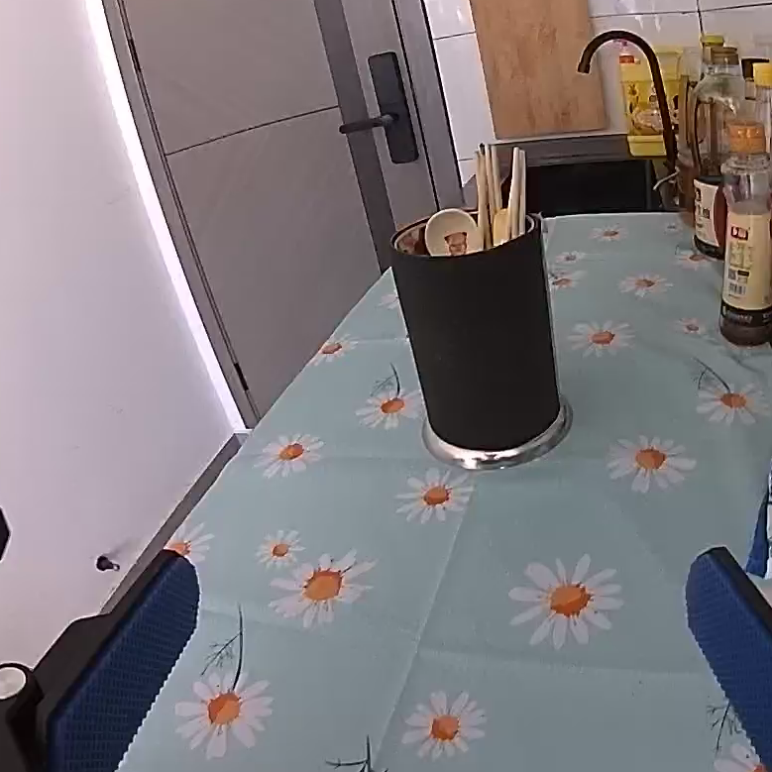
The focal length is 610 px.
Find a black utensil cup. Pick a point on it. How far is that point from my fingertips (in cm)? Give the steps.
Where the fingertips would meet: pixel (443, 557), depth: about 12.9 cm
Black utensil cup: pixel (481, 328), depth: about 39.4 cm
Forward = object depth - fingertip depth = 39.4 - 12.9 = 26.5 cm
Right of the fingertips: about 2.7 cm
Down from the fingertips: about -7.6 cm
Straight-line distance = sqrt(forward^2 + right^2 + down^2) = sqrt(26.5^2 + 2.7^2 + (-7.6)^2) = 27.7 cm
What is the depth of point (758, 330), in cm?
49.8
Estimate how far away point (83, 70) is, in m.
1.36
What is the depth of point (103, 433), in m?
1.57
